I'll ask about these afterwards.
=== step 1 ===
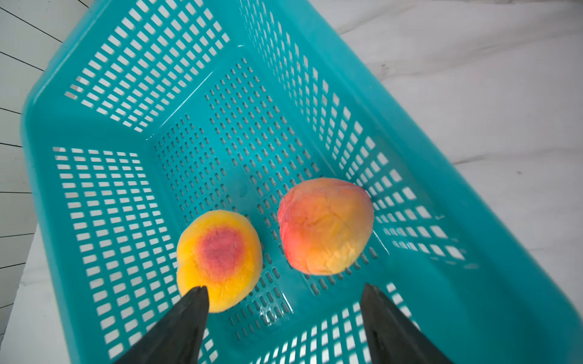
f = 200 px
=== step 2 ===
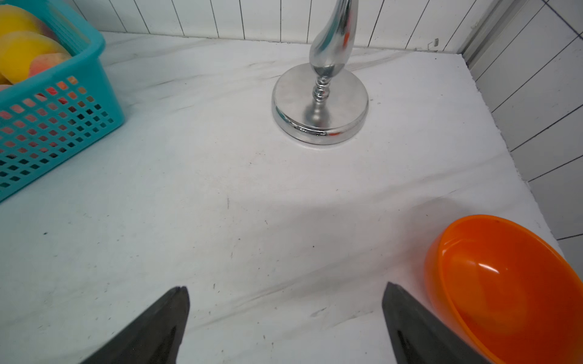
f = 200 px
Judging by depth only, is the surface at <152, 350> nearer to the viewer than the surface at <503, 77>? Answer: yep
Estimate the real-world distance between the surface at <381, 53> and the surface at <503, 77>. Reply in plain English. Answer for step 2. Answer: 196 mm
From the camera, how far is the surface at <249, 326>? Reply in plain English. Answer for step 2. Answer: The depth is 191 mm.
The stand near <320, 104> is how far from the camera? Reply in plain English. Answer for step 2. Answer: Somewhere near 294 mm.
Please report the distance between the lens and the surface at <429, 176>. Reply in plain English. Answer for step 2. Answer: Close to 267 mm.
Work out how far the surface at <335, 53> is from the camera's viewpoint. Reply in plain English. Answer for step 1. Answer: Looks like 105 mm.
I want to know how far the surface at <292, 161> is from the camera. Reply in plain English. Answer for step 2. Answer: About 277 mm from the camera.
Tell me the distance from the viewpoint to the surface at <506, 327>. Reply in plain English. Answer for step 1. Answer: Estimated at 83 mm.
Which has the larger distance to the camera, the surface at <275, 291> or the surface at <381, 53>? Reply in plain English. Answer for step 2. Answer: The surface at <381, 53> sits farther back.
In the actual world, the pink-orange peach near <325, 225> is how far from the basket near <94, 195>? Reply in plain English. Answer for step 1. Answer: Just about 237 mm.
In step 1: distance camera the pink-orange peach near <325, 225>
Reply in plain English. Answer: Its depth is about 129 mm.
